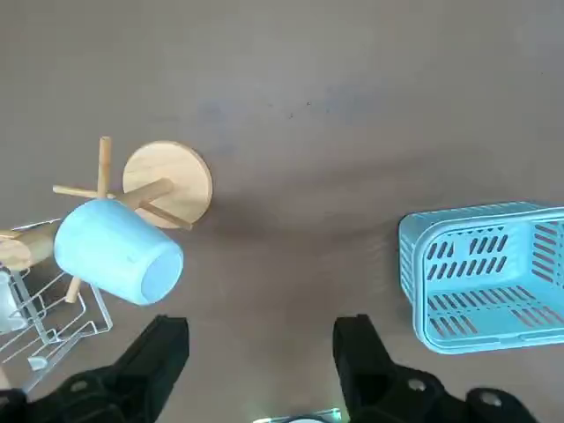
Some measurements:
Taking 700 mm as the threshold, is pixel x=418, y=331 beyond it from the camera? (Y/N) N.
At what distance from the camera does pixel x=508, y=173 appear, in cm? About 58.0 cm.
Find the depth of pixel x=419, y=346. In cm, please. About 66.6 cm.
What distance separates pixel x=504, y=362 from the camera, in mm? About 678 mm.
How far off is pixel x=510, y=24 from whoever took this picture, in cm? About 52.1 cm.
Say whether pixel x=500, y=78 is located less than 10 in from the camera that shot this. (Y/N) N.
